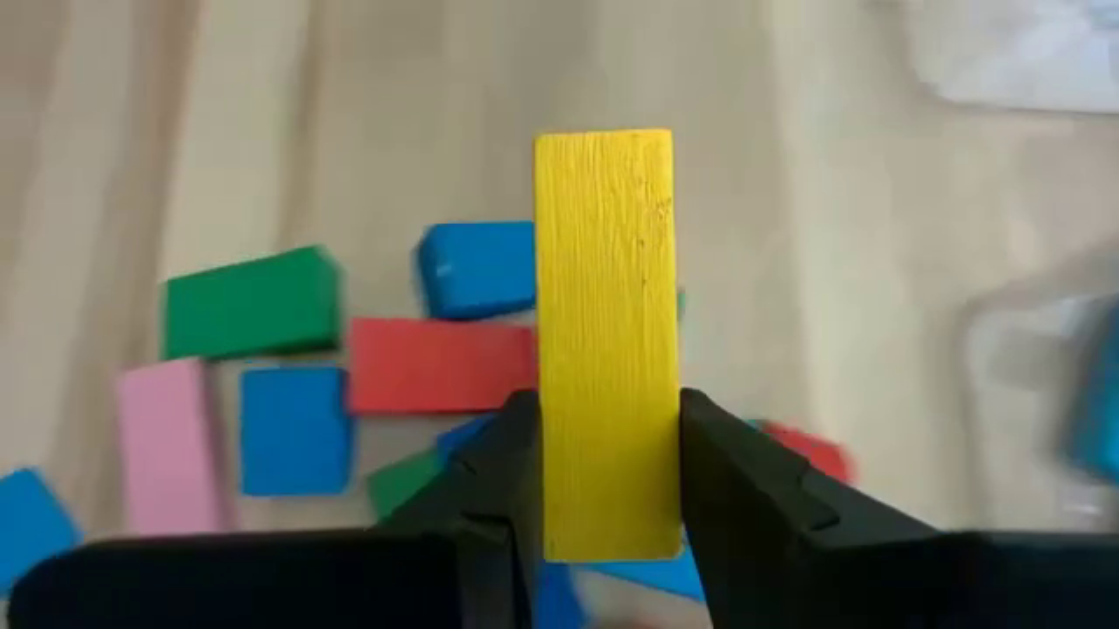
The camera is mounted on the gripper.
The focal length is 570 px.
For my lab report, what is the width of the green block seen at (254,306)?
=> roughly 3.0 centimeters
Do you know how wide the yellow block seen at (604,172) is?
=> roughly 2.4 centimeters
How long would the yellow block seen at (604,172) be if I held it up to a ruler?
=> roughly 7.7 centimeters
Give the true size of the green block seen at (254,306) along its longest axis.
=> roughly 6.0 centimeters
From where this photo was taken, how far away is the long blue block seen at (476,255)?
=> roughly 19.1 centimeters
